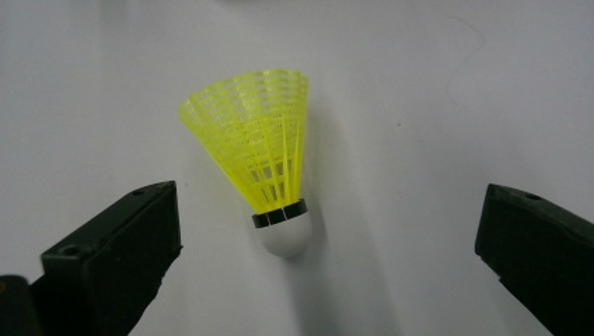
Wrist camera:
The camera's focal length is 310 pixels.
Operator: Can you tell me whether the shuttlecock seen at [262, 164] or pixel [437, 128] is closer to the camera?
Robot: shuttlecock seen at [262, 164]
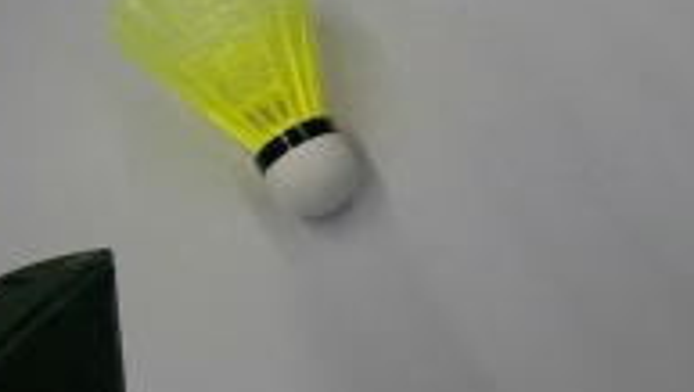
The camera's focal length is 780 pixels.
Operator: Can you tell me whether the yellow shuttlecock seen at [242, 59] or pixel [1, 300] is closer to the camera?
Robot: pixel [1, 300]
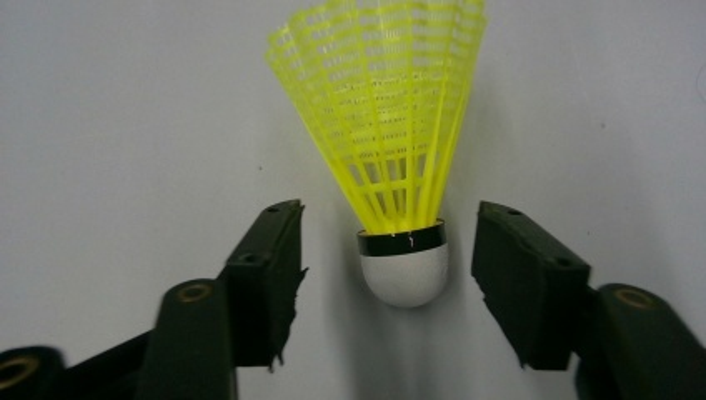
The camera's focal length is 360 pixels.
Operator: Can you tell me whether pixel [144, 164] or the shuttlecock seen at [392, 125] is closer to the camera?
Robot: shuttlecock seen at [392, 125]
